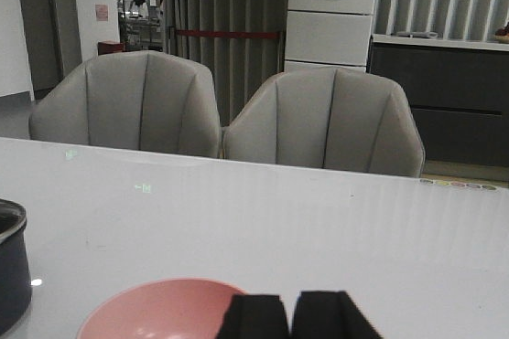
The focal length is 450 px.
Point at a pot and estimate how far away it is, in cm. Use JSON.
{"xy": [10, 288], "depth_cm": 38.4}
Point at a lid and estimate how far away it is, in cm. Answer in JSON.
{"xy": [5, 214], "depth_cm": 39.6}
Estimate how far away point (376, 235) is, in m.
0.627
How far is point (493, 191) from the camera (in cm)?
82.3
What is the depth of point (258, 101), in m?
1.124
